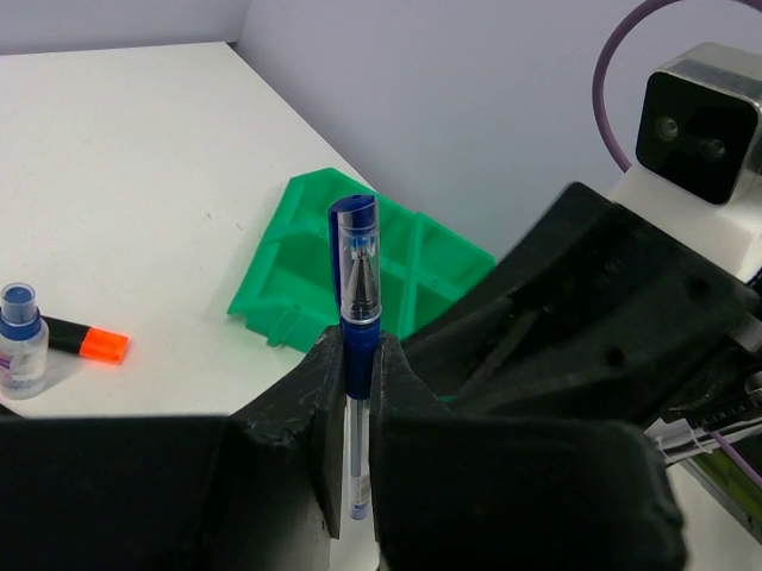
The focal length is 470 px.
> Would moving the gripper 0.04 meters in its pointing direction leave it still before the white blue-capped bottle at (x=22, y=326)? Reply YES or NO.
YES.
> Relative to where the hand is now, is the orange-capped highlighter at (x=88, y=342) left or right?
Left.
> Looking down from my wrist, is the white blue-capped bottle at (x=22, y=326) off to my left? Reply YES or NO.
YES.
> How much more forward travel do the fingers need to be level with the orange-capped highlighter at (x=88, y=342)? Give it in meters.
Approximately 0.134 meters.
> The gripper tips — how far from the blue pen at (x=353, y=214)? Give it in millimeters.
Approximately 57 millimeters.
